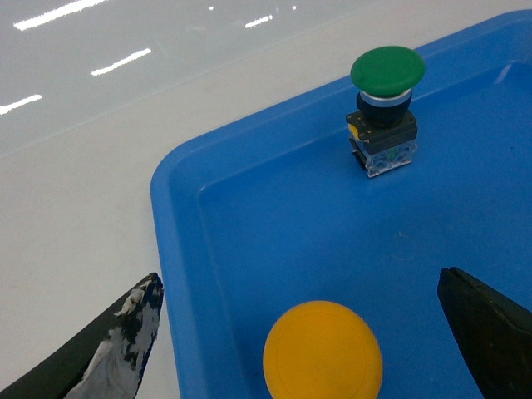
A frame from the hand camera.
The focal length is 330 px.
Q1. Starting a slow upward pan at the bottom of the picture, which would a viewer see before the other: the yellow cap at x=322, y=352 or the small green-topped button at x=385, y=71? Answer in JSON.
A1. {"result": "the yellow cap"}

Q2. If two balls were rolled at equal speed straight from the camera, one to the yellow cap at x=322, y=352 and one to the small green-topped button at x=385, y=71, which object would be hit first, the yellow cap at x=322, y=352 or the small green-topped button at x=385, y=71? Answer in JSON.
A2. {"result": "the yellow cap"}

Q3. To centre the small green-topped button at x=385, y=71 in the photo, should the small green-topped button at x=385, y=71 be slid left or right, as seen from the camera? Answer in JSON.
A3. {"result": "left"}

Q4. If the true camera distance of the yellow cap at x=322, y=352 were mistakenly recorded as the distance of the small green-topped button at x=385, y=71, would the recorded value for the small green-topped button at x=385, y=71 be too high or too low? Answer in JSON.
A4. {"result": "too low"}

